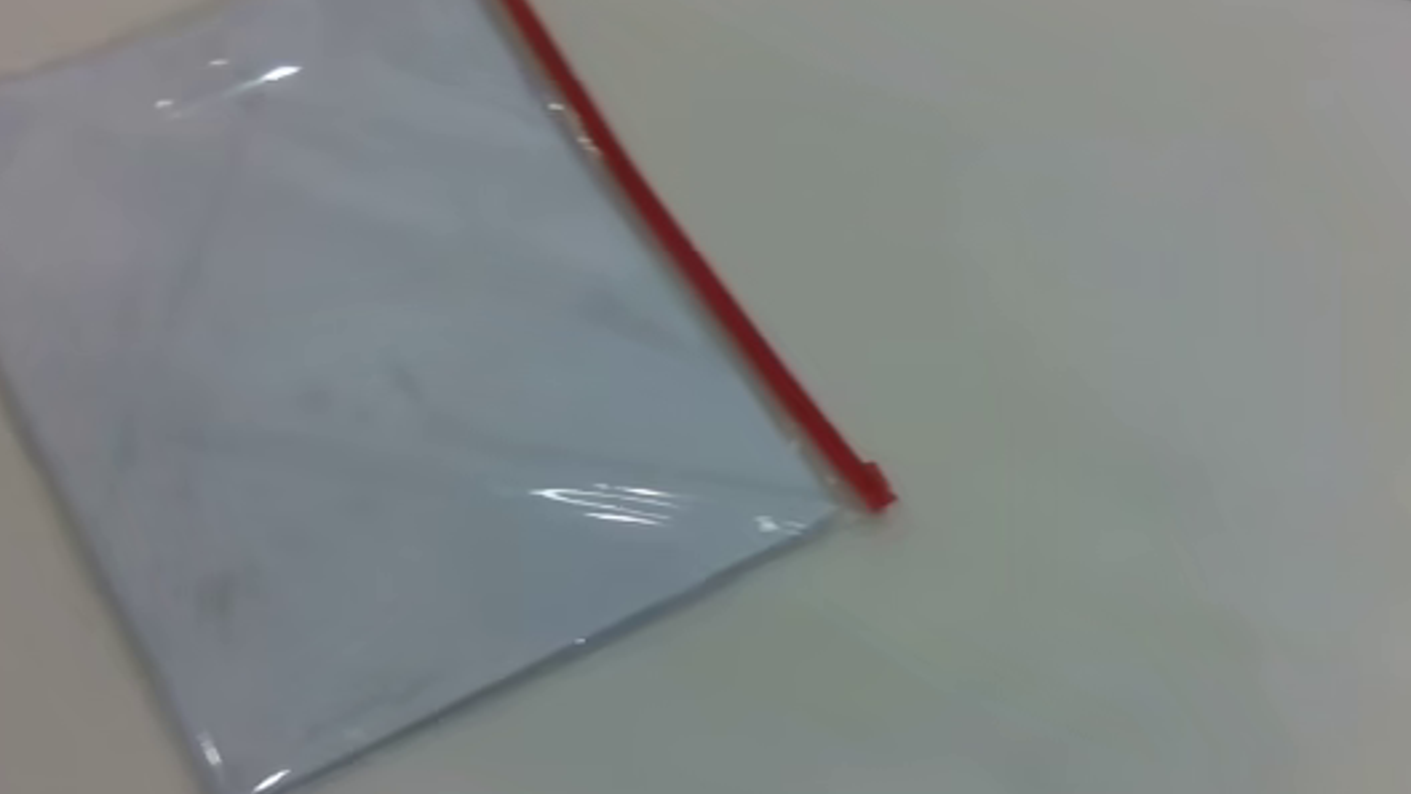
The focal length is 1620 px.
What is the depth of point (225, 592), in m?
0.505
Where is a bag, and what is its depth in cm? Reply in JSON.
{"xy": [367, 340], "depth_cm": 55.9}
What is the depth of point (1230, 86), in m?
0.680
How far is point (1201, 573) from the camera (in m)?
0.554
